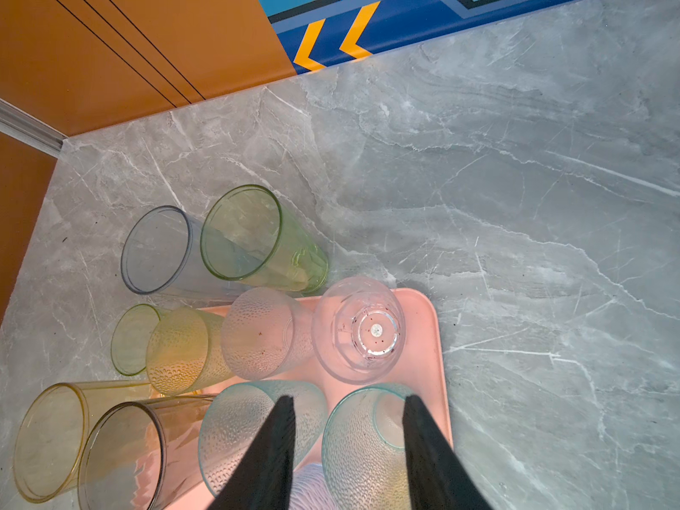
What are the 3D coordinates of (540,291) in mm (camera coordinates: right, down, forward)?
(207, 35, 285)

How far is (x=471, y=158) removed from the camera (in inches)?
13.60

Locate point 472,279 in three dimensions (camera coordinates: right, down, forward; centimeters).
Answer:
(14.8, 2.4, 31.0)

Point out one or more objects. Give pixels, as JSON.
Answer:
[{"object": "green glass", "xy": [242, 233]}, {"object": "grey glass", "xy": [156, 249]}]

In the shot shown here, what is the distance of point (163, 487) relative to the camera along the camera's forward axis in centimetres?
21.7

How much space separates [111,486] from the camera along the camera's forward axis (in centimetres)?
24.4

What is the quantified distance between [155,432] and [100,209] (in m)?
0.482

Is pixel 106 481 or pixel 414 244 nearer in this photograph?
pixel 106 481

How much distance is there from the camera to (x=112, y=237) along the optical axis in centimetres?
52.4

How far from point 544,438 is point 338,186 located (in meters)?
0.342

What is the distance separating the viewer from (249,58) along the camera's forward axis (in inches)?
19.31

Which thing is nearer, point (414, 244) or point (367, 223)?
point (414, 244)

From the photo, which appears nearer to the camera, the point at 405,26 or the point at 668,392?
the point at 668,392

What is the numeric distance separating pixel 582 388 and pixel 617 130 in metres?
0.261

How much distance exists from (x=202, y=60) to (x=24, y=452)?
52.8cm

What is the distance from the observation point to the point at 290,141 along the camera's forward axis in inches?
17.68

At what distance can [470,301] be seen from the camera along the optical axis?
0.305 metres

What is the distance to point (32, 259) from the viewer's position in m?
0.586
